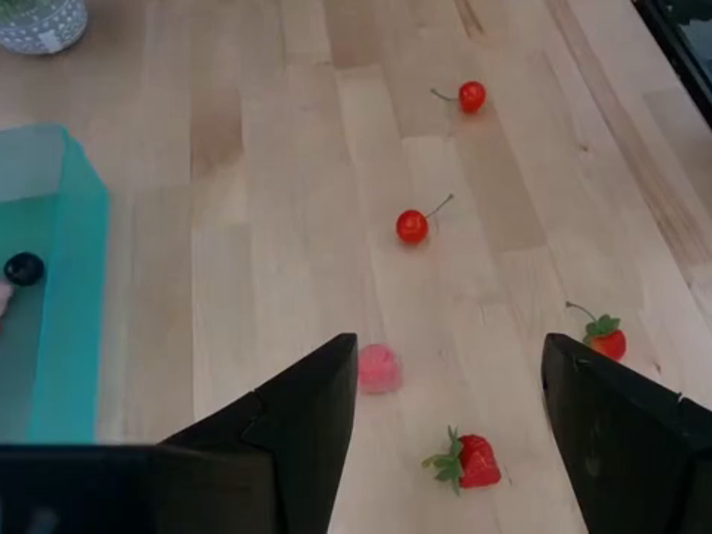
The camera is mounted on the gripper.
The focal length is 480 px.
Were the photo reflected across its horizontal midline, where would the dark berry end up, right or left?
Left.
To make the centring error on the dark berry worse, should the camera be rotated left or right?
Right.
